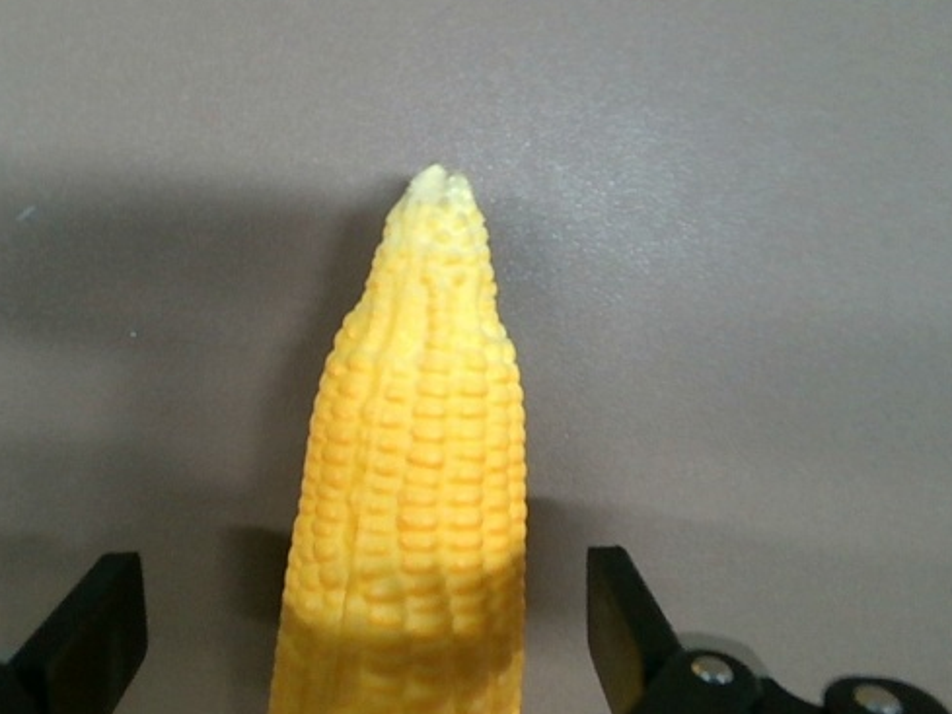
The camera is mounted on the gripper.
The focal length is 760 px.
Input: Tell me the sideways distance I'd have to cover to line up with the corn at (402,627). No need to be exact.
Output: Right 8 millimeters.
